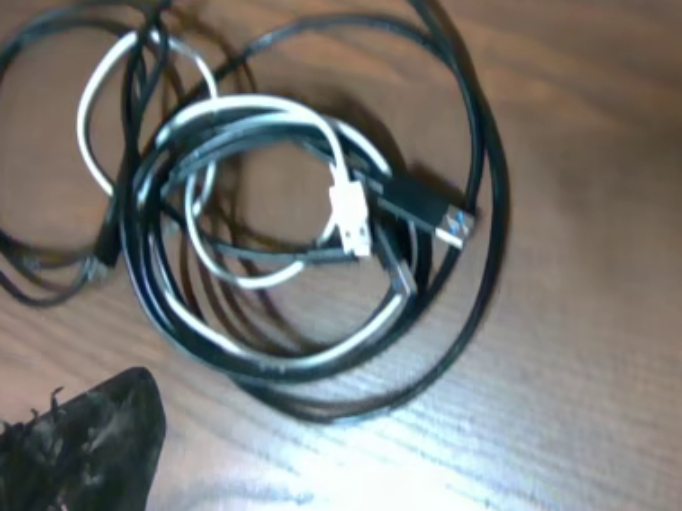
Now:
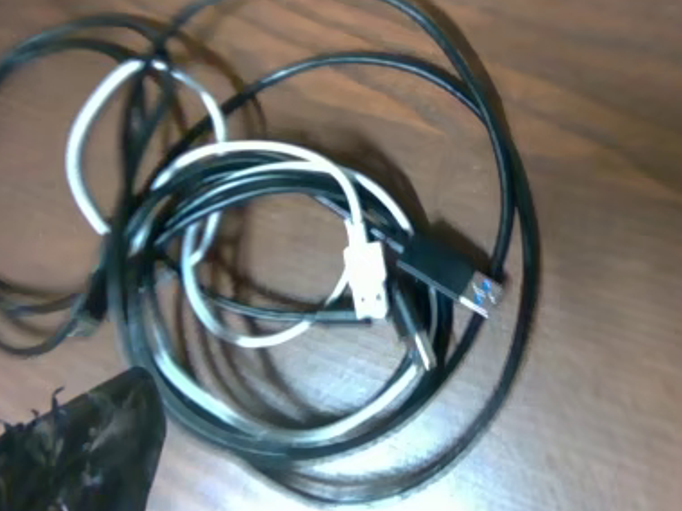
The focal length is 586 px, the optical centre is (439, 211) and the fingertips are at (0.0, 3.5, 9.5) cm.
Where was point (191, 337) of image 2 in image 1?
[196, 281]
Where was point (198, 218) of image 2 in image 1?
[196, 169]
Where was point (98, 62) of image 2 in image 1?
[101, 38]
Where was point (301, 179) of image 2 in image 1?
[288, 128]
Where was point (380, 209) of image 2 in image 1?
[361, 154]
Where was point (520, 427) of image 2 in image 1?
[497, 346]
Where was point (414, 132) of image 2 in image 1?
[391, 85]
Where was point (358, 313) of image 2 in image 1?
[346, 250]
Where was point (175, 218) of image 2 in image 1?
[175, 170]
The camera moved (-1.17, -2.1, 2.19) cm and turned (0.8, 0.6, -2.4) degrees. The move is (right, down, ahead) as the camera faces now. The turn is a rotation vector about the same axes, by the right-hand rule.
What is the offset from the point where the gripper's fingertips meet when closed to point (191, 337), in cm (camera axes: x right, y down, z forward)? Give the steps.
In image 1: (196, 281)
Lens distortion: small
With the camera's turn undone = (196, 281) rotated by (-0.8, -0.6, 2.4) degrees = (185, 279)
Shift in y = 279 - 337 = -58 px
Pixels from centre = 279 - 211 = 68 px
Depth = (focal length × move down - pixels from centre × move ahead) / shift = (586 × (-2.1) - 68 × 2.19) / (-58) = (-1230.6 - 148.92) / (-58) = -1379.52 / (-58) = 23.8 cm
Right of the camera = (x - centre x) × depth / focal length = (191 - 439) × 23.8 / 586 = -10.1 cm
Down from the camera = (y - centre y) × depth / focal length = (337 - 211) × 23.8 / 586 = 5.1 cm
Offset = (right, down, depth) - fingertips = (-10.1, 5.1, 23.8) - (0.0, 3.5, 9.5) = (-10.1, 1.6, 14.3) cm
Between the fingers? no
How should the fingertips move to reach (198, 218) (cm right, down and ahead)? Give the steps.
In image 1: (196, 169)
Lens distortion: small
With the camera's turn undone = (196, 169) rotated by (-0.8, -0.6, 2.4) degrees = (191, 167)
Shift in y = 167 - 218 = -51 px
Pixels from centre = 167 - 211 = -44 px
Depth = (focal length × move down - pixels from centre × move ahead) / shift = (586 × (-2.1) - (-44) × 2.19) / (-51) = (-1230.6 - (-96.36)) / (-51) = -1134.24 / (-51) = 22.2 cm
Right of the camera = (x - centre x) × depth / focal length = (198 - 439) × 22.2 / 586 = -9.1 cm
Down from the camera = (y - centre y) × depth / focal length = (218 - 211) × 22.2 / 586 = 0.3 cm
Offset = (right, down, depth) - fingertips = (-9.1, 0.3, 22.2) - (0.0, 3.5, 9.5) = (-9.1, -3.2, 12.7) cm
Between the fingers? no
